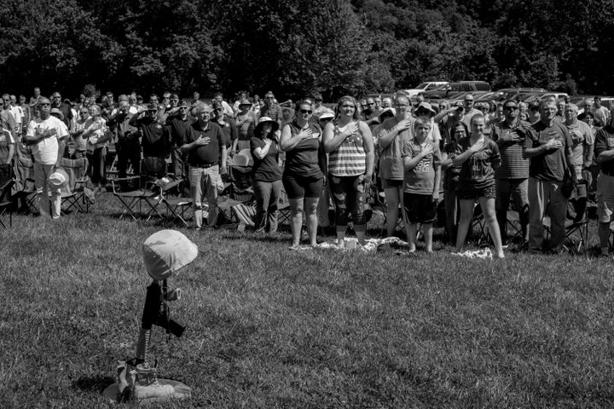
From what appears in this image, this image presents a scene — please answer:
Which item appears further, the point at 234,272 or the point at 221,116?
the point at 221,116

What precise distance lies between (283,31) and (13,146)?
4021cm

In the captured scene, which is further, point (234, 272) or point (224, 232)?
point (224, 232)

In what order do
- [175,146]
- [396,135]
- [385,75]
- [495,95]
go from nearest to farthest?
[396,135]
[175,146]
[495,95]
[385,75]

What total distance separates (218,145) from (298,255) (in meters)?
2.96

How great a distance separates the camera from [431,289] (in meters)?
7.73

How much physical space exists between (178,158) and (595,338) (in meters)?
9.40

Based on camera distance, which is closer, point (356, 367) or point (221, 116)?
point (356, 367)

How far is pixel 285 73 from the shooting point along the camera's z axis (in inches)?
2050

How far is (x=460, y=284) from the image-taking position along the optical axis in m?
7.91

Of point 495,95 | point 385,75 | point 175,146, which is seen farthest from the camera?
point 385,75

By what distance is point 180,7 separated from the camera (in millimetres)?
53688

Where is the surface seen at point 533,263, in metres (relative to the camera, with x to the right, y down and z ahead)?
(2.46, 0.64, 9.02)

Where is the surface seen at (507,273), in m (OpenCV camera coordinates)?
(2.02, 0.70, 8.35)

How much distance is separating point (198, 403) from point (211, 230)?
19.2ft

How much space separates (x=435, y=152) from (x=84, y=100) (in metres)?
12.6

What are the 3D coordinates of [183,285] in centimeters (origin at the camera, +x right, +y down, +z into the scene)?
(-114, 75, 770)

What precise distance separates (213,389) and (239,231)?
5.73 metres

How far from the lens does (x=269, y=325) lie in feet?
21.7

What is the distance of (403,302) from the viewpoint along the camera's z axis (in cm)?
733

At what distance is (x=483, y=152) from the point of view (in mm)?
9398

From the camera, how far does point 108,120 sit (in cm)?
1684

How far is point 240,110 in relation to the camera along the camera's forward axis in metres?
18.5
